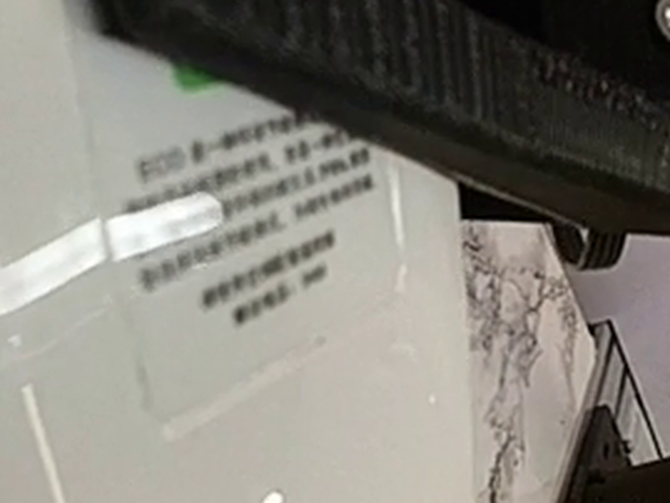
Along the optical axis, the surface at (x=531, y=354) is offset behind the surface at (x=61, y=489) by 0.434 meters.
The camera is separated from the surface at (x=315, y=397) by 0.060 meters.
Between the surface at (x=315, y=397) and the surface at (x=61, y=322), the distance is 0.023 meters.
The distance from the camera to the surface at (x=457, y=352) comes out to 0.076 meters.
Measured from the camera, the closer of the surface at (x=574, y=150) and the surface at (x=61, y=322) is the surface at (x=61, y=322).
